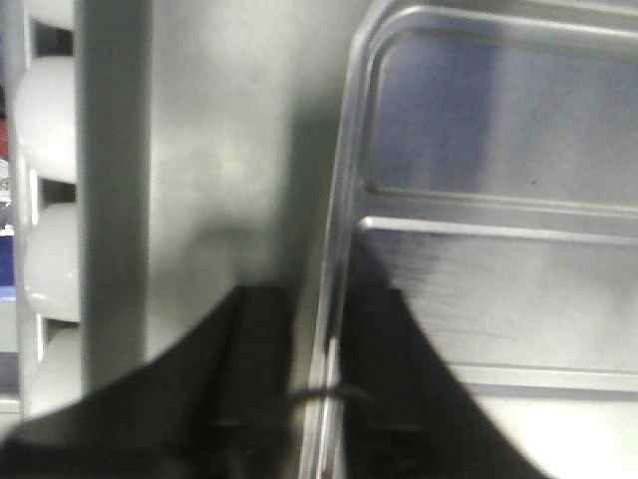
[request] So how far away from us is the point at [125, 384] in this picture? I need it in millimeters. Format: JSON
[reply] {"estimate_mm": 69}
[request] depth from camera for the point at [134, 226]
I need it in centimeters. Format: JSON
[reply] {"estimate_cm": 11.2}
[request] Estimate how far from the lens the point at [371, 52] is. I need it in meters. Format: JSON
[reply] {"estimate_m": 0.103}
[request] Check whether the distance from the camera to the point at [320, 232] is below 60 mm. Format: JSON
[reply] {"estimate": false}
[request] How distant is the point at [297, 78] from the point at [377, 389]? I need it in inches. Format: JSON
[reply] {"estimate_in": 2.6}
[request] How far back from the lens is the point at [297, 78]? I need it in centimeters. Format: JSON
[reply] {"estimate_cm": 10.7}
